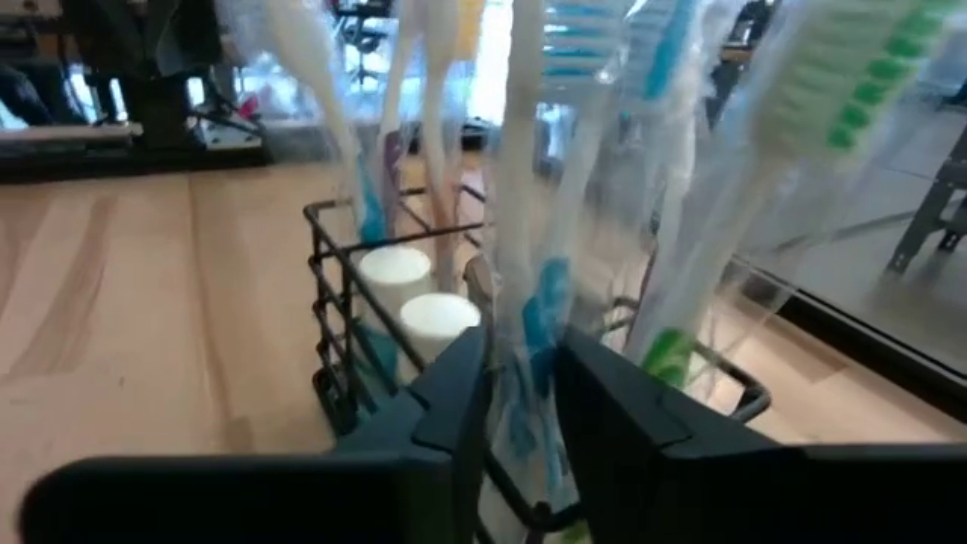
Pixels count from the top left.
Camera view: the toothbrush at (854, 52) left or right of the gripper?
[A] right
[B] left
A
